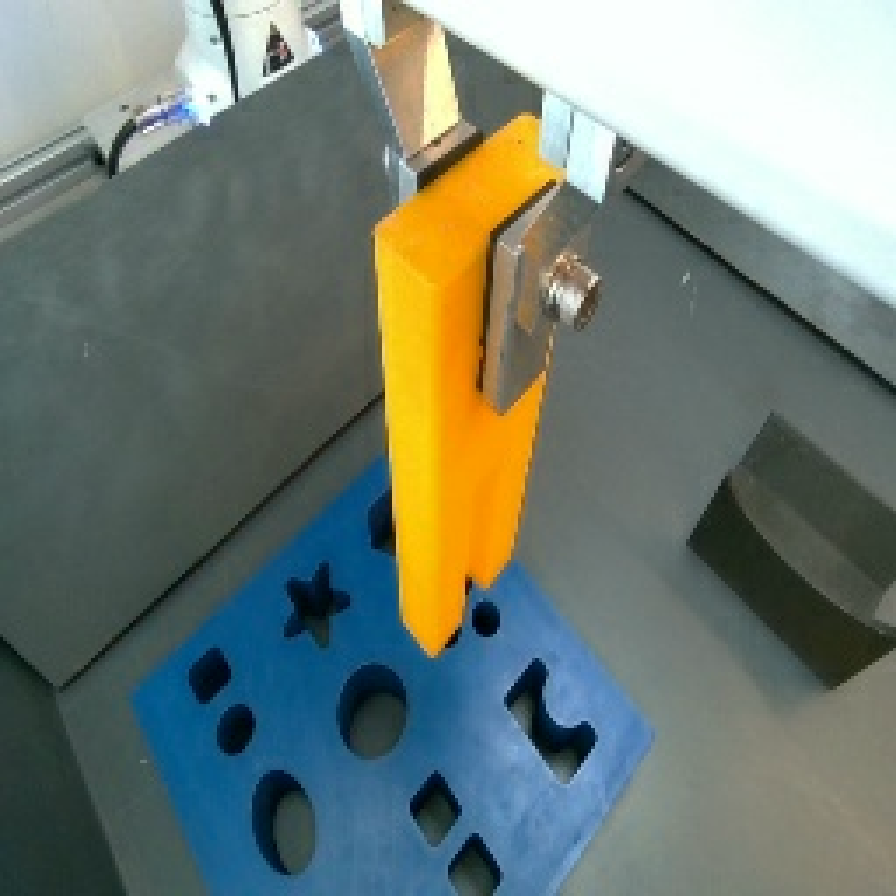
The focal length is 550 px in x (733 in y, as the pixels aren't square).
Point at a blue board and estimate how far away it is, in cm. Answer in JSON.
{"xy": [211, 719], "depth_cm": 33.0}
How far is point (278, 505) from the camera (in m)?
0.451
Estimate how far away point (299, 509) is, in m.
0.449
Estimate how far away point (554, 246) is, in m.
0.115
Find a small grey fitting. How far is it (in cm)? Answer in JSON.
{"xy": [572, 292], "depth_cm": 11.4}
